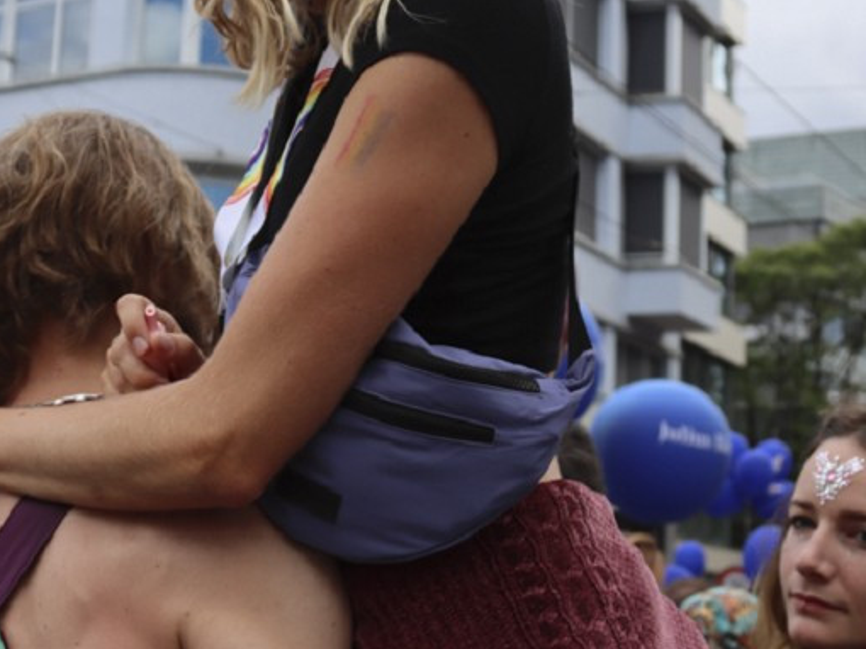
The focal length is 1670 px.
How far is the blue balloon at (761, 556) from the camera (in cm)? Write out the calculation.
Edges: (778, 525), (748, 580)
Real span ≈ 34.2 cm
Span in the image = √((778 - 748)² + (580 - 525)²) = 63 px
Depth = focal length × real span / span in the image = 1670 × 34.2 / 63 = 906.6 cm
